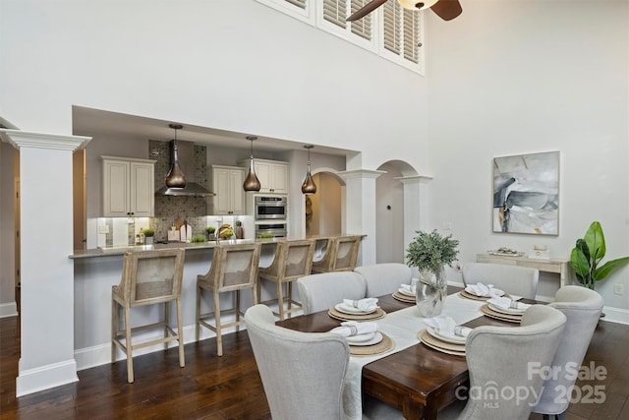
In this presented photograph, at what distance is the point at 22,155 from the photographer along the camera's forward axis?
280 centimetres

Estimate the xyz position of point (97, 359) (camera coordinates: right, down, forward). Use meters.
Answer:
(-2.00, 1.38, 3.30)

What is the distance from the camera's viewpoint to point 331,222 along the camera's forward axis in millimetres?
8773

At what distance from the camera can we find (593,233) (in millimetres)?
4422

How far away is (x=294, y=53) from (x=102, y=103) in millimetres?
2336

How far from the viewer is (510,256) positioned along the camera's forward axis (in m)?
5.11

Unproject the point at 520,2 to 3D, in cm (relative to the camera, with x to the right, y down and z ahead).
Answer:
(304, -307, 527)

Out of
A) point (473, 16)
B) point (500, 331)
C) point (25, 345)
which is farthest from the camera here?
point (473, 16)

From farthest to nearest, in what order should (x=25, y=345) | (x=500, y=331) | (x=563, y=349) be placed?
(x=25, y=345), (x=563, y=349), (x=500, y=331)

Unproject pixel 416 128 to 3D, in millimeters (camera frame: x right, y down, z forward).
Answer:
(1766, -1416, 6191)

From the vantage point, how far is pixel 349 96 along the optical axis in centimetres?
509

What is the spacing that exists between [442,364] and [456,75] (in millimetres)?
5692

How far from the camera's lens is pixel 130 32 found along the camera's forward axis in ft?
10.7

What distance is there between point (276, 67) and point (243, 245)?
86.6 inches

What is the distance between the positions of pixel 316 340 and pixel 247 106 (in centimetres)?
327

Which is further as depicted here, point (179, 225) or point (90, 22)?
point (179, 225)

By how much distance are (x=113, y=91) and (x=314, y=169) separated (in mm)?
4424

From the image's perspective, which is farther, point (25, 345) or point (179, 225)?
point (179, 225)

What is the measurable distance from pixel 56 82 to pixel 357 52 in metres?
3.77

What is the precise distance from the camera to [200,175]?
667 centimetres

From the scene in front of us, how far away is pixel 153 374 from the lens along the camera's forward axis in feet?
10.2

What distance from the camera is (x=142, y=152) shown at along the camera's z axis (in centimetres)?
607

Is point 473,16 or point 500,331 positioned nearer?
point 500,331
